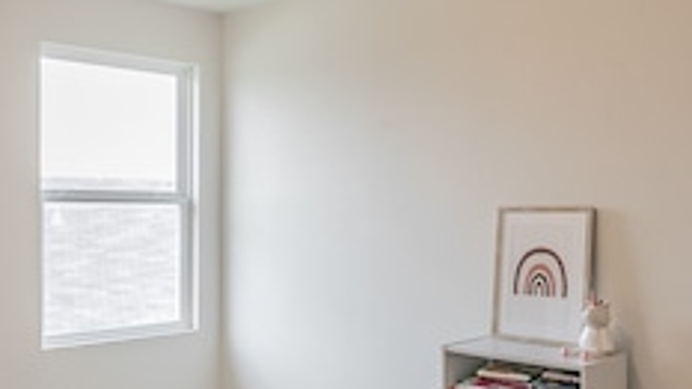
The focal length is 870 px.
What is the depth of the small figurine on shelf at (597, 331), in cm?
307.0
